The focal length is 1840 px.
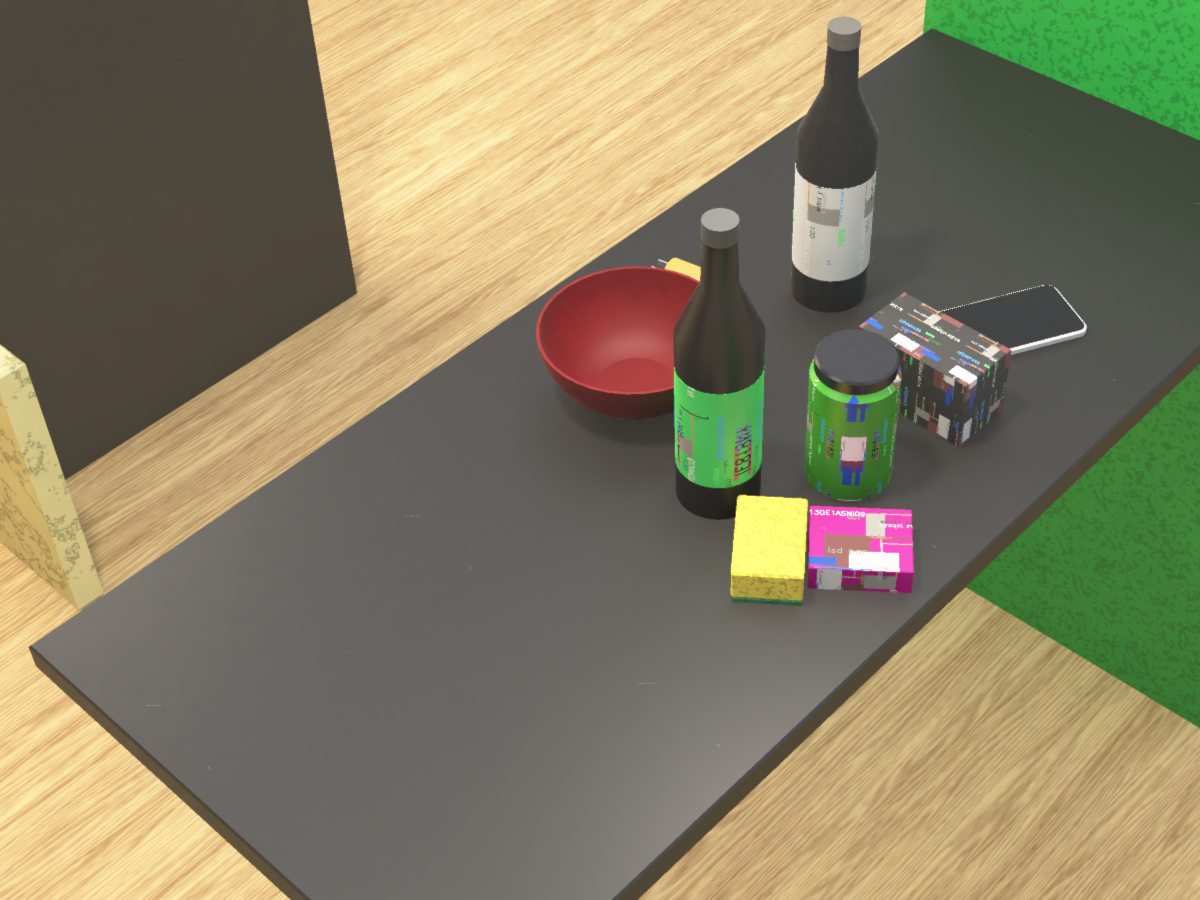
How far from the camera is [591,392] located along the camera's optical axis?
5.422 feet

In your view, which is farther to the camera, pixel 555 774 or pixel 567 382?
pixel 567 382

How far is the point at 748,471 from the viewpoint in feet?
5.24

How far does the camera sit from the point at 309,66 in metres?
2.93

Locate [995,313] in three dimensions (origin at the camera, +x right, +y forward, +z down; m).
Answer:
(0.386, 1.800, -0.133)

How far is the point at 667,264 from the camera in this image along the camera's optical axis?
1845 mm

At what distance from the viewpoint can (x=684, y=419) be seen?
156.3cm

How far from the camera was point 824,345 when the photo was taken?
5.159ft

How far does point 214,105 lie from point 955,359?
1.55 meters

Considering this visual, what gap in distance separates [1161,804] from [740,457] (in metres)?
1.16

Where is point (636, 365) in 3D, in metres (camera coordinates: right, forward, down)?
(0.035, 1.772, -0.081)

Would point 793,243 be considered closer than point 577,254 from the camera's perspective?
Yes

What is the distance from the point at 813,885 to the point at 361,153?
1819 mm

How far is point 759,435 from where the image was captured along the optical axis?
1.58 m

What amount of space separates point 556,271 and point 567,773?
6.389 ft

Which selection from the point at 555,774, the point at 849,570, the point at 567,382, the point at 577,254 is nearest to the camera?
the point at 555,774

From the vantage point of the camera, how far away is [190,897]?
2.40 meters
